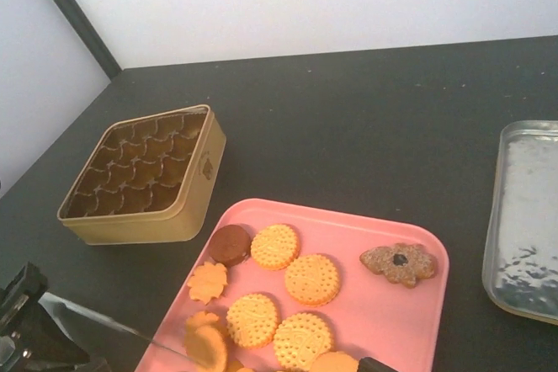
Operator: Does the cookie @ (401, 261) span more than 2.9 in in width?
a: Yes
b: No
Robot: b: No
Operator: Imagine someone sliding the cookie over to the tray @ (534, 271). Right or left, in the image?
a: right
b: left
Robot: a: right
